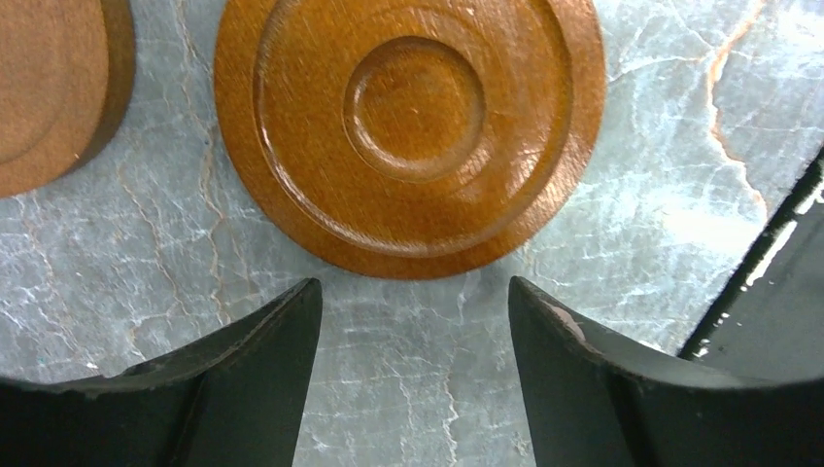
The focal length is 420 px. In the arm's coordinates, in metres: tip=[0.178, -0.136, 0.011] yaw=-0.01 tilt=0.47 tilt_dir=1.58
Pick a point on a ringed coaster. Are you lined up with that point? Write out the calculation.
Ringed coaster: at (407, 126)
Where the gripper would land: (413, 279)
Gap right in the image ≈ -0.002 m
Gap up in the image ≈ 0.056 m
Image right, in the arm's axes = (cos(yaw), sin(yaw)) = (cos(-0.01), sin(-0.01)) = (1.000, -0.010)
Image up, in the arm's axes = (-sin(yaw), cos(yaw)) = (0.010, 1.000)
Move = gap right · image right + gap up · image up = -0.002 · (1.000, -0.010) + 0.056 · (0.010, 1.000) = (-0.001, 0.056) m
New position = tip + move = (0.178, -0.136) + (-0.001, 0.056) = (0.177, -0.080) m
Distance to move = √((-0.001)² + 0.056²) = 0.056 m
Lined up (within 0.02 m)? 0.056 ≥ 0.02, so no
